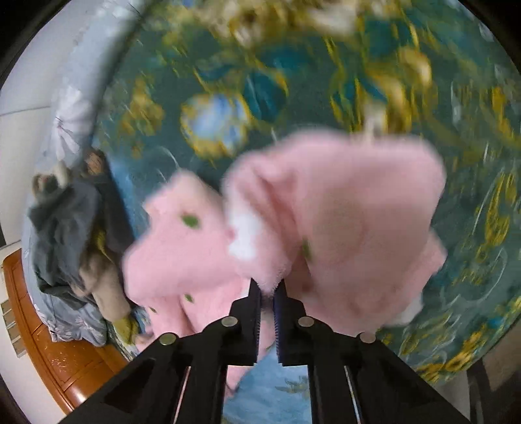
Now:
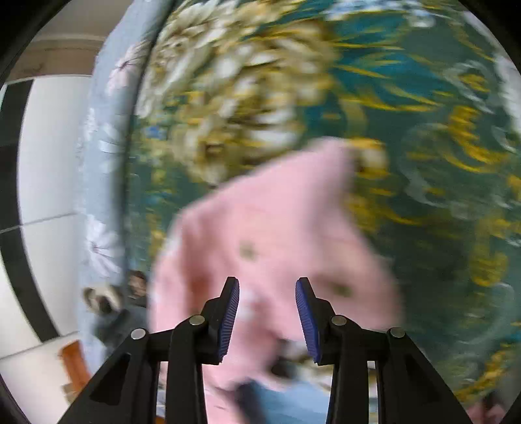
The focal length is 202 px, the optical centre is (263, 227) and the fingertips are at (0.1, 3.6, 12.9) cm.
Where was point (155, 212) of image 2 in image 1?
[148, 76]
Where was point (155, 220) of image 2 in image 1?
[143, 84]
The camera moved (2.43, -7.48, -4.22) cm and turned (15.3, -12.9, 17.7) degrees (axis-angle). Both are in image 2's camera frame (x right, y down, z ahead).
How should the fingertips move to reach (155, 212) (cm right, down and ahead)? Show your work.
Match in image 1: (148, 76)
Lens distortion: too large to triangulate
Depth by eye ≈ 30.1 cm
Right of the camera ≈ -17.9 cm
Down from the camera ≈ -2.5 cm
Offset = (right, down, depth) − fingertips = (-17.9, -2.5, 30.1) − (0.1, 3.6, 12.9) = (-18.0, -6.1, 17.2) cm
Is that point where the fingertips would close? no
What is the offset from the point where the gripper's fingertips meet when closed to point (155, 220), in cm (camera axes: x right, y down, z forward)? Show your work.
Match in image 1: (143, 84)
Lens distortion: too large to triangulate
Depth by eye ≈ 30.7 cm
Right of the camera ≈ -18.3 cm
Down from the camera ≈ -1.2 cm
Offset = (right, down, depth) − fingertips = (-18.3, -1.2, 30.7) − (0.1, 3.6, 12.9) = (-18.4, -4.8, 17.8) cm
Is that point where the fingertips would close? no
